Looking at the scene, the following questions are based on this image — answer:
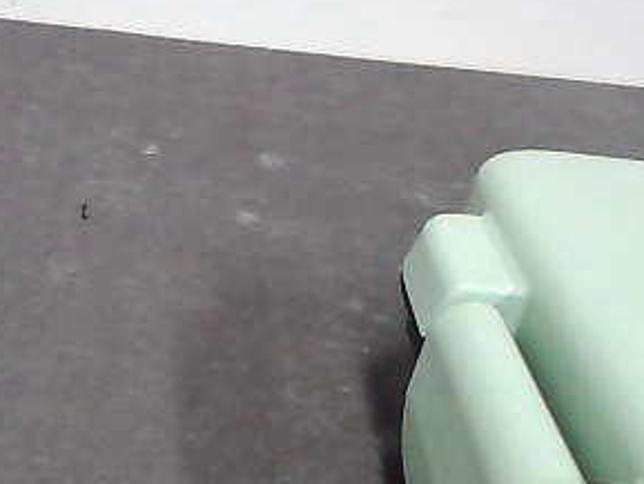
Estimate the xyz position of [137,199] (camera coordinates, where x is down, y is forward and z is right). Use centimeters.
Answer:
(-2.0, 46.9, -8.6)

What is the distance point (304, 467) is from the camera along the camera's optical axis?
31.7cm

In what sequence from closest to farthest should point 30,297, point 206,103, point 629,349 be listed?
point 629,349, point 30,297, point 206,103

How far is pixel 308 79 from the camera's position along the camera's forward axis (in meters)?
0.67

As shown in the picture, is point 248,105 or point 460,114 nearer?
point 248,105

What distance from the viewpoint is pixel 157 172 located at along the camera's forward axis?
19.62 inches

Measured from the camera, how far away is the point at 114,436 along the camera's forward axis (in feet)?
1.03

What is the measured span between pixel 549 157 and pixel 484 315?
0.299 ft

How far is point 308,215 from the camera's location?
1.590 ft

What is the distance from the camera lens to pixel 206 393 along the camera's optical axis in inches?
13.54

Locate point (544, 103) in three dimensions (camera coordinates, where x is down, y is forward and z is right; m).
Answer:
(-0.088, 0.690, 0.143)

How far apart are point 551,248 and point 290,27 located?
0.45 metres

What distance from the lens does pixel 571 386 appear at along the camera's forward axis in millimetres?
247

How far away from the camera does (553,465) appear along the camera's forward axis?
0.728 feet

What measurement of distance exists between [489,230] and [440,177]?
24.3 cm

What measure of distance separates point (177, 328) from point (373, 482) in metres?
0.10

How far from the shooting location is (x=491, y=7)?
2.342 feet

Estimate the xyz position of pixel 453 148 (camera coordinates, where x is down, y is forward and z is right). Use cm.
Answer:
(-5.2, 59.1, 7.3)

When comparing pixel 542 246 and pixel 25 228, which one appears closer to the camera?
pixel 542 246

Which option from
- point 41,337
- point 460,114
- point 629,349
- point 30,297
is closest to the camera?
point 629,349

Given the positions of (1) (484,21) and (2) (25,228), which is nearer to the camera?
(2) (25,228)

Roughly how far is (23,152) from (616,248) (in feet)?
1.01

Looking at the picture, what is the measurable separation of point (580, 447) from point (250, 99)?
1.356 ft
